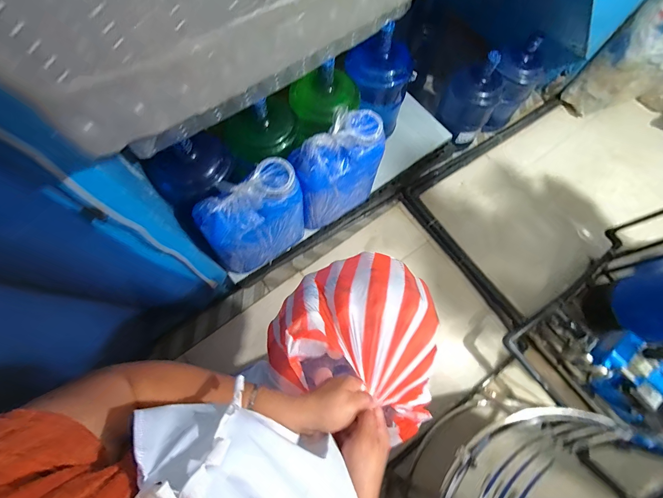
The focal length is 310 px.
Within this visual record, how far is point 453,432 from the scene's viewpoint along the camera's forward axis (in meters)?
1.11

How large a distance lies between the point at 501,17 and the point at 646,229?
1.22m

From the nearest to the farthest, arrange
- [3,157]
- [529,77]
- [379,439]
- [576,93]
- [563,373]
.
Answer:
[379,439] → [3,157] → [563,373] → [529,77] → [576,93]

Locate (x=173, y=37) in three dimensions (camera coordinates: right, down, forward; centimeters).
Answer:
(-16.7, -22.4, 32.6)

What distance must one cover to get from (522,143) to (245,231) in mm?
1628

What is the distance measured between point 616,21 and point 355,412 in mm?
2094

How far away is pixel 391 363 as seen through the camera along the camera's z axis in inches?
17.32

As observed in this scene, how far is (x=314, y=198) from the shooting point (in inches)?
40.72

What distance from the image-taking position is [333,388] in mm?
373

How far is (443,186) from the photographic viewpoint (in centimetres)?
164.1

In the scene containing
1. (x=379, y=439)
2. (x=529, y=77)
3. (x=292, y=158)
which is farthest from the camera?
(x=529, y=77)

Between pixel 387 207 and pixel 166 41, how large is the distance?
1342 mm

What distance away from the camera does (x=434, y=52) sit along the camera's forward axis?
171.5 cm

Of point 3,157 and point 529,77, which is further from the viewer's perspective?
point 529,77

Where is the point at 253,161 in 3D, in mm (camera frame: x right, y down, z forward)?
(-270, -300, 1057)

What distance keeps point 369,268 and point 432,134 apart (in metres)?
1.14

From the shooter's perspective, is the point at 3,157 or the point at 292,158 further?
the point at 292,158

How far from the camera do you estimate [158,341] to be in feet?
4.09

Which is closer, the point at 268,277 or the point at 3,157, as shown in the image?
the point at 3,157

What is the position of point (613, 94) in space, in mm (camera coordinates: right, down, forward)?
(1442, -788, 1568)

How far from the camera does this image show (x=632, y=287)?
48.18 inches

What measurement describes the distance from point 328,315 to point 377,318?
7.8 cm

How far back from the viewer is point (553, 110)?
1852 mm
